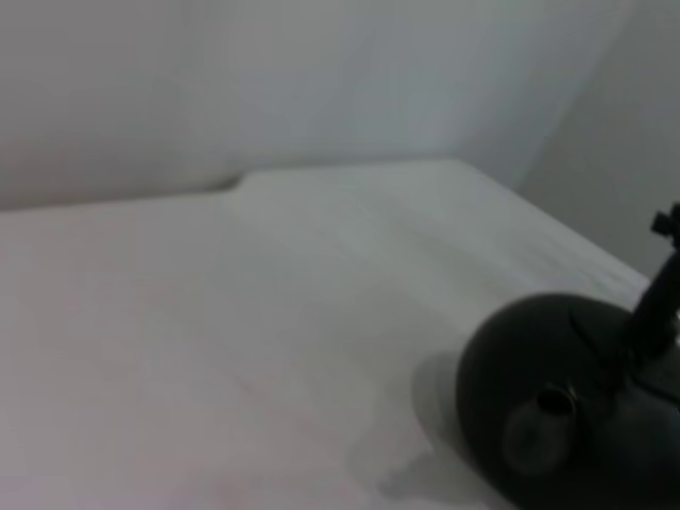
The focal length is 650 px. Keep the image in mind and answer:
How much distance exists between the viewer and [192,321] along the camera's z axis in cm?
33.3

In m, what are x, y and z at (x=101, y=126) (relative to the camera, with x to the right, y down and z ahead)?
(-0.135, -0.076, 0.380)

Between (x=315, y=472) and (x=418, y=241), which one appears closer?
(x=315, y=472)

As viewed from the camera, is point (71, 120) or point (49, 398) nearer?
point (49, 398)

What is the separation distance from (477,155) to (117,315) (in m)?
0.608

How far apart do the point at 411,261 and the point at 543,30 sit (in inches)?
15.62

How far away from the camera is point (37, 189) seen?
37.9 centimetres

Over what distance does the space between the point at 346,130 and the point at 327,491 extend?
0.372 metres

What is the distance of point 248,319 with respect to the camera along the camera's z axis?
35.2cm

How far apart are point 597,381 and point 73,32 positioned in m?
0.299

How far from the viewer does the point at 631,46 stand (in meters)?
0.897

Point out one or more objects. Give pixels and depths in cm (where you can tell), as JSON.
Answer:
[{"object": "teapot", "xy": [562, 414]}, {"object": "pale wall", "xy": [320, 75], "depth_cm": 50.2}]

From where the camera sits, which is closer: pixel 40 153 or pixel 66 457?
pixel 66 457

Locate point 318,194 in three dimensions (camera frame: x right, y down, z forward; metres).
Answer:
(-0.012, -0.052, 0.534)

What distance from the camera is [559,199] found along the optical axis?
1002mm

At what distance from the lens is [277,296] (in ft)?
1.253

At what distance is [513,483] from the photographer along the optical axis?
0.971 ft

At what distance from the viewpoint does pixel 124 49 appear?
0.357 m
